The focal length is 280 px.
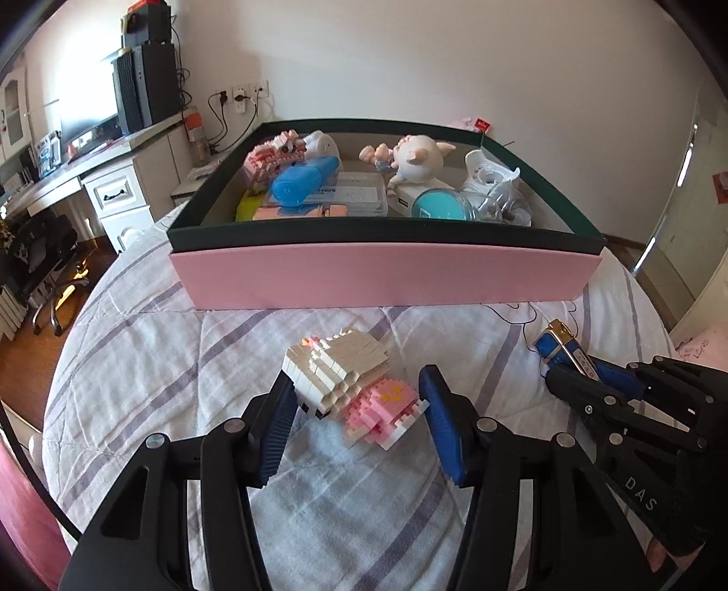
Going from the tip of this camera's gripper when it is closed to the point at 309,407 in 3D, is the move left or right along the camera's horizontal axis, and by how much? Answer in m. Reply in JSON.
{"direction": "left", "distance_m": 0.019}

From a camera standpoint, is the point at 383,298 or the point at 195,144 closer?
the point at 383,298

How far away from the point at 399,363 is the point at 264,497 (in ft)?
0.30

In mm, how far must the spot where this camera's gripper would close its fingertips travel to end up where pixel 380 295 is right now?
48

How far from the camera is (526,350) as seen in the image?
0.15 metres

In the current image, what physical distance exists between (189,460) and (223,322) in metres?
0.10

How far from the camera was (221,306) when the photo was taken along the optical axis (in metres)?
0.16

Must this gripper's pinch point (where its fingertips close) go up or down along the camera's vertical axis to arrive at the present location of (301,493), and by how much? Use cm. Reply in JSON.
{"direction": "down", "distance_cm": 4.5}

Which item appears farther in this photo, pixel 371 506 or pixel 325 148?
pixel 325 148

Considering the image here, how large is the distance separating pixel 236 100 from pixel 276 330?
131.8 cm

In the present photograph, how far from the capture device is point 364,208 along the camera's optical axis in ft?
0.58

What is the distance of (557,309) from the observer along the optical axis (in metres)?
0.17

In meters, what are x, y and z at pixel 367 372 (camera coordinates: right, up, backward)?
(0.004, -0.026, -0.099)

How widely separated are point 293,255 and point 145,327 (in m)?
0.11

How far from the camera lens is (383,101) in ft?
3.44

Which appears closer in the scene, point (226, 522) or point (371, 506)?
point (226, 522)

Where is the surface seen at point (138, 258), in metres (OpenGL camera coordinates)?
(-0.190, 0.035, -0.187)

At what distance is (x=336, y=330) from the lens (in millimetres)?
152

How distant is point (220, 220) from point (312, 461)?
0.548 feet

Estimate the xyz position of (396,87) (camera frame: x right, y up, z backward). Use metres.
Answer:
(0.176, 0.961, -1.001)

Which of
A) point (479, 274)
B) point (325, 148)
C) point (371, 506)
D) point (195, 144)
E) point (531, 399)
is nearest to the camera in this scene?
point (371, 506)

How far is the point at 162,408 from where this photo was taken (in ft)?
0.36

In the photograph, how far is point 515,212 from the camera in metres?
0.21

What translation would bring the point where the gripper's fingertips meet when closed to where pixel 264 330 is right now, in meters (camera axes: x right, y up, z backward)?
(-0.052, 0.017, -0.020)

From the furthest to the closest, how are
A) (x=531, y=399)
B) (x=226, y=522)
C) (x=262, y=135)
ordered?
(x=262, y=135)
(x=531, y=399)
(x=226, y=522)

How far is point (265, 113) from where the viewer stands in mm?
1036

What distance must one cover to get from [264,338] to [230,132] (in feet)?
4.38
